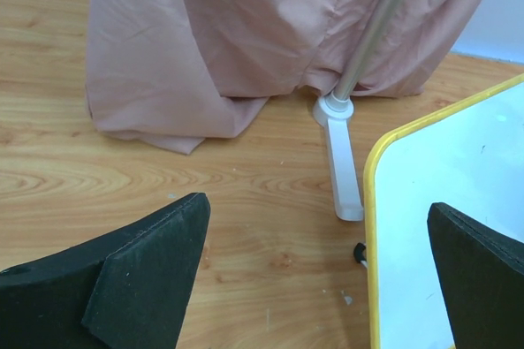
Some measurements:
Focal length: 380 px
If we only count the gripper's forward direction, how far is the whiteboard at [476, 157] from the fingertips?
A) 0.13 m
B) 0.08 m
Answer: A)
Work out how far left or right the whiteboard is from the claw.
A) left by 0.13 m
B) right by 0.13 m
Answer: B)
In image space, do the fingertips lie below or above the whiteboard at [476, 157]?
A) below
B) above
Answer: A)
